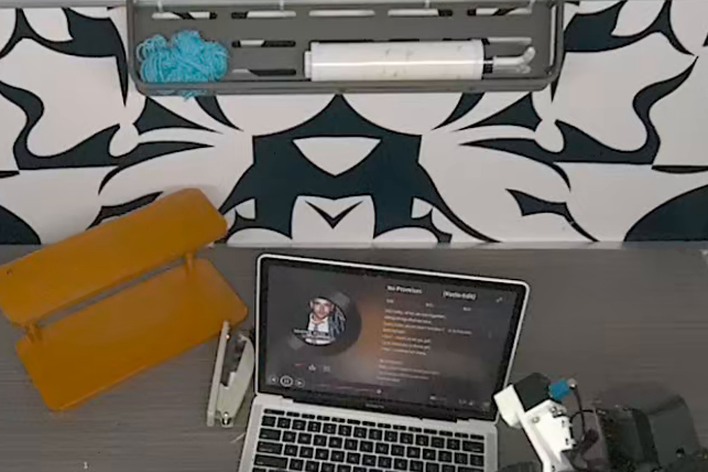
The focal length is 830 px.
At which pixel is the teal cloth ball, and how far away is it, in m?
(187, 62), 0.922 m
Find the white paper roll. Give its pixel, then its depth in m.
(442, 65), 0.915 m
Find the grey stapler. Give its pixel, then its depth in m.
(235, 354), 1.076 m
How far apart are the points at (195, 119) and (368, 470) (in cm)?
50.9
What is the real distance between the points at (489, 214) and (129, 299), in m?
0.534
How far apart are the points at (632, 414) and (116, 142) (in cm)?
77.2
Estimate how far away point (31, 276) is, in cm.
101.3
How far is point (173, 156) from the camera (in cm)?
114.4
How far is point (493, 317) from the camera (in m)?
0.933
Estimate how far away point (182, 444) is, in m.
1.026
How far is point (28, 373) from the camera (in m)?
1.073
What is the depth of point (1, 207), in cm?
120.6
